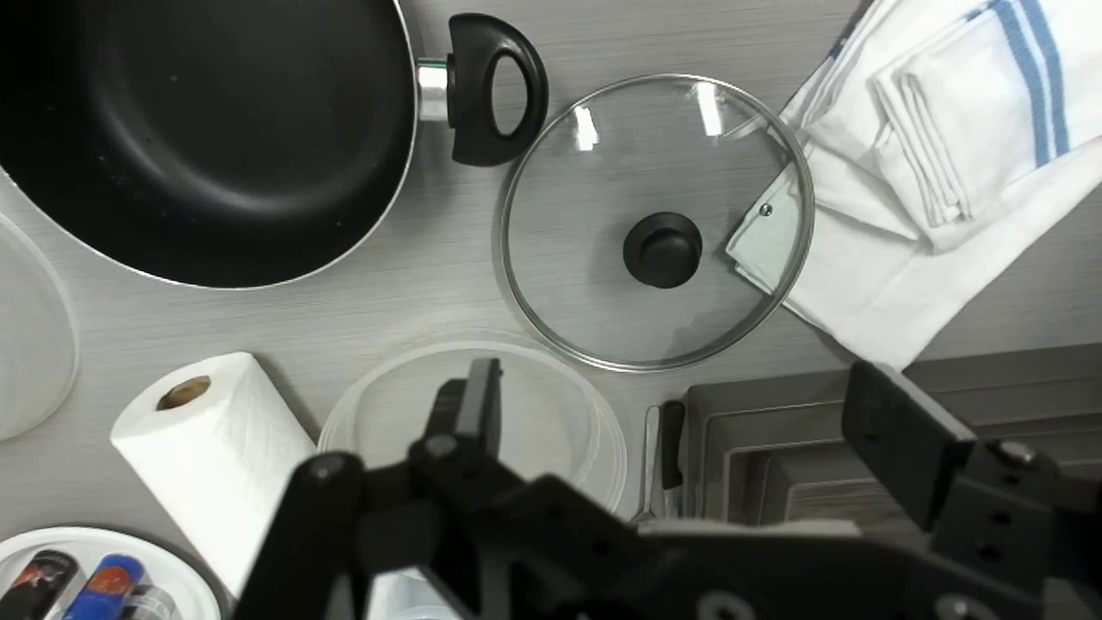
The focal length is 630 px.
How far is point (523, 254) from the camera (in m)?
0.51
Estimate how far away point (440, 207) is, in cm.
48.7
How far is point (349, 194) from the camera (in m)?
0.46
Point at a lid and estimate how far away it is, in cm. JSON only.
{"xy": [662, 225], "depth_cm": 45.9}
